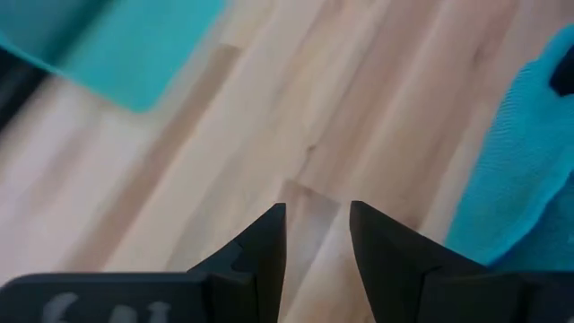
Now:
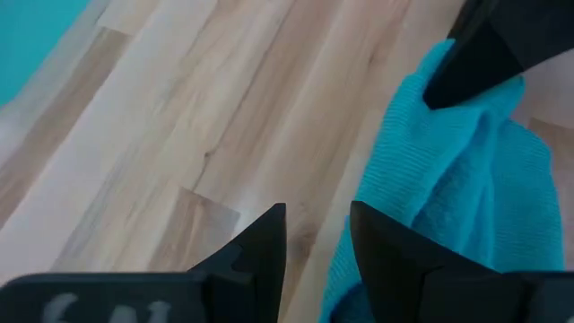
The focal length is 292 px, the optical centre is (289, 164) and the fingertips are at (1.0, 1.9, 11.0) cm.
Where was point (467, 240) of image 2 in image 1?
out of view
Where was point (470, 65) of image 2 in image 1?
out of view
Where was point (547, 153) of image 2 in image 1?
out of view
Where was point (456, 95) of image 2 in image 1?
out of view
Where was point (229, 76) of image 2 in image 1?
[331, 77]
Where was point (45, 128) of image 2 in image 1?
[172, 131]
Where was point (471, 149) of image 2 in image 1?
out of view
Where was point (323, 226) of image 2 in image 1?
[427, 219]
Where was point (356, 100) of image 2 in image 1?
[461, 95]
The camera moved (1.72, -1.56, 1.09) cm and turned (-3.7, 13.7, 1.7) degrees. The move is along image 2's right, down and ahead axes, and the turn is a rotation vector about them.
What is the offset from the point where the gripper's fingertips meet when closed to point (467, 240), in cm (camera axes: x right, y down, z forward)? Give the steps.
In image 1: out of view, so can't triangulate
Estimated depth ≈ 13.4 cm
Right of the camera ≈ 8.3 cm
Down from the camera ≈ 3.6 cm
Offset = (right, down, depth) - fingertips = (8.3, 3.6, 13.4) - (1.0, 1.9, 11.0) = (7.3, 1.7, 2.4) cm
Would closing now pinch that exact spot? no
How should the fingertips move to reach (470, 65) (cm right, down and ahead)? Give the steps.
In image 1: out of view, so can't triangulate
Estimated depth ≈ 12.5 cm
Right of the camera ≈ 7.9 cm
Down from the camera ≈ -4.3 cm
Offset = (right, down, depth) - fingertips = (7.9, -4.3, 12.5) - (1.0, 1.9, 11.0) = (6.9, -6.2, 1.5) cm
Would closing now pinch that exact spot? no
